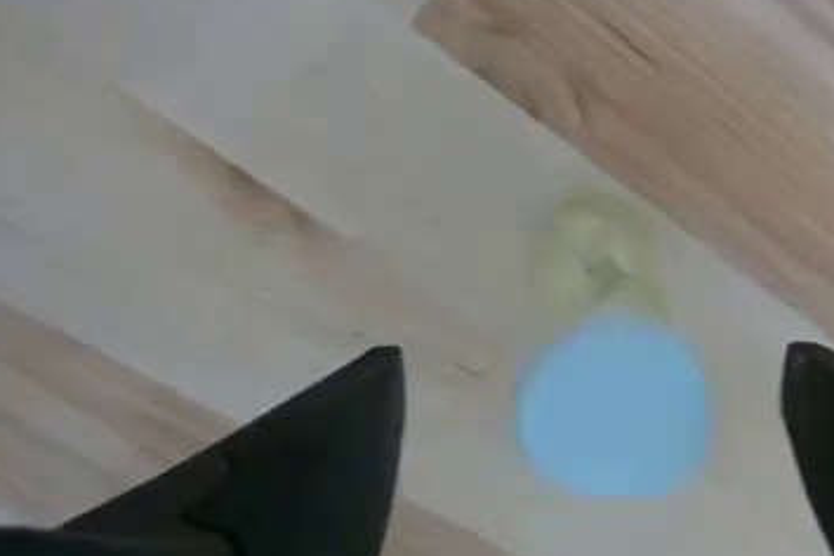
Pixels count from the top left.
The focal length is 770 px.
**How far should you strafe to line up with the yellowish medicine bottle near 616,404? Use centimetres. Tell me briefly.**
Close to 0.2 cm right.

